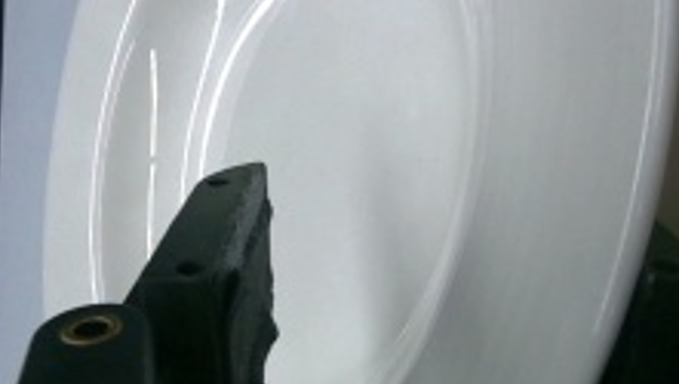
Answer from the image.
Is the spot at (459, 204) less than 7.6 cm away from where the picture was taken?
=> No
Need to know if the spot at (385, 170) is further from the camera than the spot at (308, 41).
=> No
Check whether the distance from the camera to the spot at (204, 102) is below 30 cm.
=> Yes
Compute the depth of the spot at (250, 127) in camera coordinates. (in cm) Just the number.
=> 19.8
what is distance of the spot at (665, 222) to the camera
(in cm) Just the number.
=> 10.1
